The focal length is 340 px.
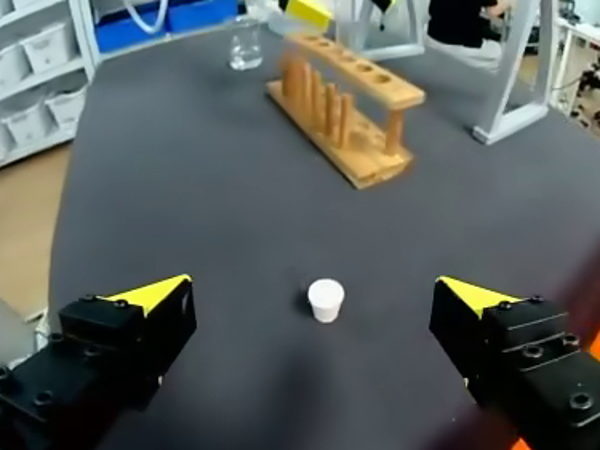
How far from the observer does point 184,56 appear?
61.5cm

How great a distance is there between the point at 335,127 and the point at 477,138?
17.5 centimetres

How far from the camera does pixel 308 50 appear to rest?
365 mm

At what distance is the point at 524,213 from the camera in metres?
0.27

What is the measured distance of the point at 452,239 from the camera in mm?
261

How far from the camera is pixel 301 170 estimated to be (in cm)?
33.5

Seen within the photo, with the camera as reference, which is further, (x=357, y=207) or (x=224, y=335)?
(x=357, y=207)

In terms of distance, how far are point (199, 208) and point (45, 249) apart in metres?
1.44

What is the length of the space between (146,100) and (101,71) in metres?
0.28

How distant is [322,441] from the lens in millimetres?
168

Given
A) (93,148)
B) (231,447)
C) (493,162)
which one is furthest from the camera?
(93,148)

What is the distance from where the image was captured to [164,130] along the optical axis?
16.01 inches

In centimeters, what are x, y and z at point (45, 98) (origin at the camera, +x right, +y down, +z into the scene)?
(-164.4, -70.3, 159.0)

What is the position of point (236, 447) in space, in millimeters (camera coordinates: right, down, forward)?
(-38, 134, 166)

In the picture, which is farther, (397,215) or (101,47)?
(101,47)

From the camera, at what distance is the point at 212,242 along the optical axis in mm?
276

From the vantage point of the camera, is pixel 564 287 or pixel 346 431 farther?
pixel 564 287

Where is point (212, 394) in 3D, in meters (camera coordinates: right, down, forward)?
(-0.055, 0.109, 0.190)

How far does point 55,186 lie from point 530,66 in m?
3.97

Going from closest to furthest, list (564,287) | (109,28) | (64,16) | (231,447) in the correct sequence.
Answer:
(231,447) → (564,287) → (109,28) → (64,16)

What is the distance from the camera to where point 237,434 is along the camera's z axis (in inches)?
6.77

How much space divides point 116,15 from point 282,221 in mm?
2280
